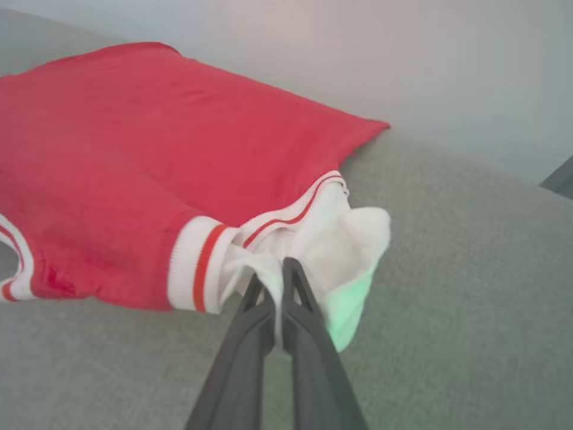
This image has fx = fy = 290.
Q1. What is the distance between the camera and pixel x=384, y=160?
A. 90cm
B. 61cm
C. 28cm
D. 42cm
A1. C

Q2. What is the distance between the camera and pixel x=378, y=31?
A. 68cm
B. 33cm
A2. B

Q3. What is the distance between the camera and pixel x=137, y=392?
A. 8cm
B. 16cm
A3. B

Q4. What is the distance between the camera and pixel x=292, y=110?
A. 13cm
B. 28cm
C. 6cm
D. 3cm
A4. B

Q5. What is the distance between the camera and pixel x=432, y=345?
A. 30cm
B. 19cm
A5. B

Q6. What is the distance between the camera and pixel x=451, y=46?
A. 15cm
B. 32cm
C. 7cm
A6. B

Q7. Estimate the distance from the camera to pixel x=114, y=100.
A. 27cm
B. 66cm
C. 42cm
D. 103cm
A7. A

Q8. How far is pixel x=292, y=110 to pixel x=378, y=31?
A. 16cm
B. 7cm
A8. A

